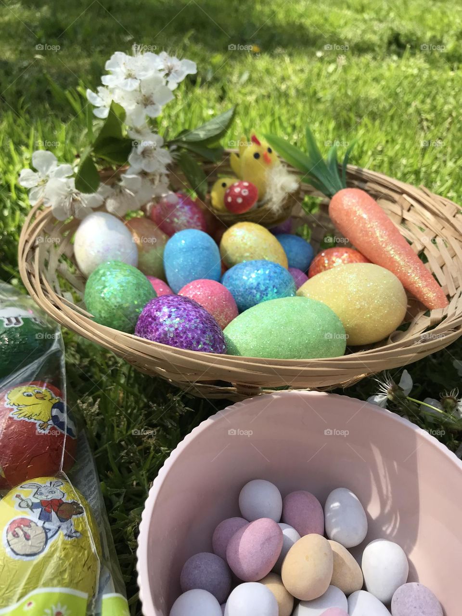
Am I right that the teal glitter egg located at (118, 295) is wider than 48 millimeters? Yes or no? no
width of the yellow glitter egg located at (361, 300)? 44 millimeters
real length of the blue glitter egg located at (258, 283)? 39 millimeters
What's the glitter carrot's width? 27 millimeters
